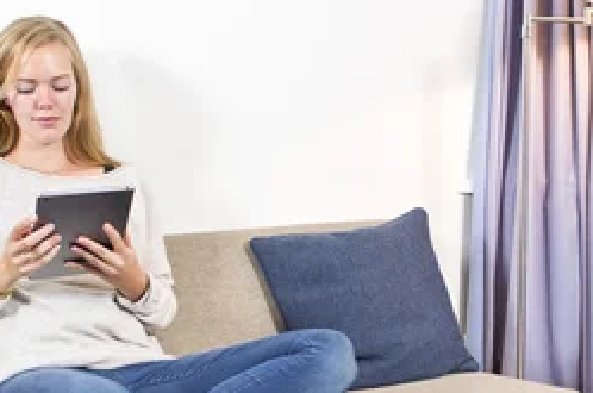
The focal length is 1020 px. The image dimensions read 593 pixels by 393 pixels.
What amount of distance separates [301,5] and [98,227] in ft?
3.43

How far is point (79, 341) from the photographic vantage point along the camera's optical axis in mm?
1912

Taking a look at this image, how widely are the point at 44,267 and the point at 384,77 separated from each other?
127cm

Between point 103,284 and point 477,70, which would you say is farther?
point 477,70

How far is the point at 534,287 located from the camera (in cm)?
284

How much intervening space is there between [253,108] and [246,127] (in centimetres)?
5

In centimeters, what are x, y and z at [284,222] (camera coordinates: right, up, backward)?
(-3, -7, -271)

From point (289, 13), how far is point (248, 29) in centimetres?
12

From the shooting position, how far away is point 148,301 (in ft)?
6.61

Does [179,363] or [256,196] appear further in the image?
[256,196]

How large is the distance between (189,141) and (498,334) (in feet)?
3.47

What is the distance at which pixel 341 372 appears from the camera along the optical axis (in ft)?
6.03

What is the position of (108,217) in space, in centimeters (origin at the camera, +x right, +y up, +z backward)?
(-34, -4, -186)

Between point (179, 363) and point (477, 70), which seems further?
point (477, 70)

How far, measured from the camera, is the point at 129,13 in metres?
2.47

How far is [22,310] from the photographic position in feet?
6.35

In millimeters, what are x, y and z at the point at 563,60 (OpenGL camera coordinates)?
(735, 372, -2812)

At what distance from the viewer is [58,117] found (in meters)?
2.09

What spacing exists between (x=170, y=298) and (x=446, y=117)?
45.7 inches

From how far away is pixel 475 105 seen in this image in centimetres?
293

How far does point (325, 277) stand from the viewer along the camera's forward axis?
7.87 feet
